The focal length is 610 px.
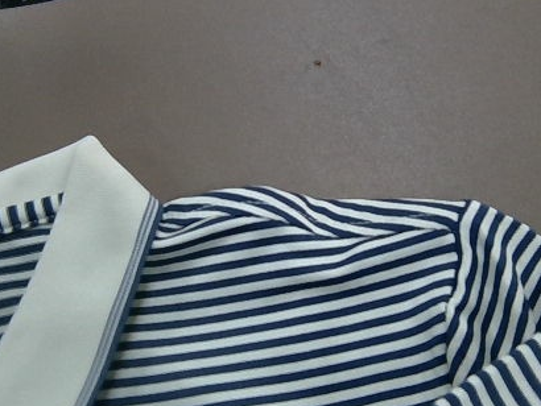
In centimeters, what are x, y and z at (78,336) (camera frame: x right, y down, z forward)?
(-6.6, 4.6, 21.0)

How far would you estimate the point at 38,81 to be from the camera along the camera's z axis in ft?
0.877

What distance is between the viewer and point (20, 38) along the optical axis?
0.904 ft

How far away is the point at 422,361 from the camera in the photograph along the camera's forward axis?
0.204 metres

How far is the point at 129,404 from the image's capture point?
0.685 ft

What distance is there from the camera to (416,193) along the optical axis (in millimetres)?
234

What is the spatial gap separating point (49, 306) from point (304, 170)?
0.352 ft

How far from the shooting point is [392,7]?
26.7 centimetres

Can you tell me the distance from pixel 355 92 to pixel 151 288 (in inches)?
4.48

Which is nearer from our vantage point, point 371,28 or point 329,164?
point 329,164

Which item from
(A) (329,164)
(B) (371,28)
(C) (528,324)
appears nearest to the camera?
(C) (528,324)

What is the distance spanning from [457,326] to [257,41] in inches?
5.71

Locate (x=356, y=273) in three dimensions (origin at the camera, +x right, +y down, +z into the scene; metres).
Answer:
(0.031, 0.025, 0.217)

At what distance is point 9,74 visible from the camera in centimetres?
26.9

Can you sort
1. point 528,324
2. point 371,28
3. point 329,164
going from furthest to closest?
point 371,28
point 329,164
point 528,324

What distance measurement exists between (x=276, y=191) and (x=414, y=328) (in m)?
0.070

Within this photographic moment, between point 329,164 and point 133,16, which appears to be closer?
point 329,164

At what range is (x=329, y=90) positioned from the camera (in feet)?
0.833

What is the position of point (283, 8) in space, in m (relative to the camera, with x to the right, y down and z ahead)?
(0.006, -0.087, 0.272)

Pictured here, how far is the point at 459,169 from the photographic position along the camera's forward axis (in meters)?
0.236

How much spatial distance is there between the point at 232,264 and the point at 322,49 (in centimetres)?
10.4

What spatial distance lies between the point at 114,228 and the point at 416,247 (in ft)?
0.357

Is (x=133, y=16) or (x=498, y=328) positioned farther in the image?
(x=133, y=16)
